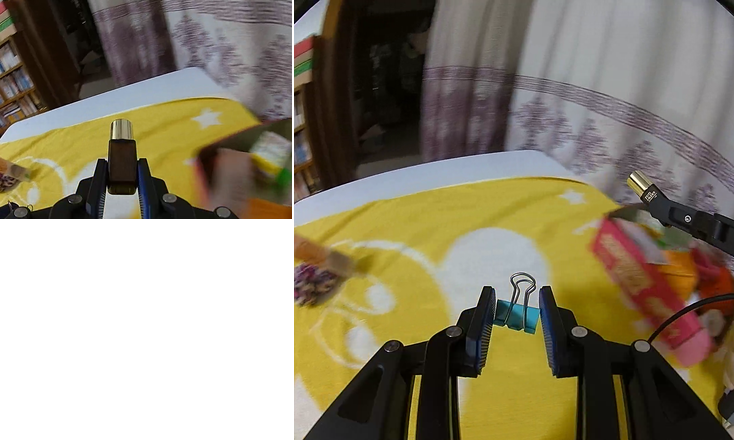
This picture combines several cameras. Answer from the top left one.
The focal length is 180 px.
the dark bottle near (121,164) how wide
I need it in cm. 1.9
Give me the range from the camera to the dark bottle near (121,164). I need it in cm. 11.4
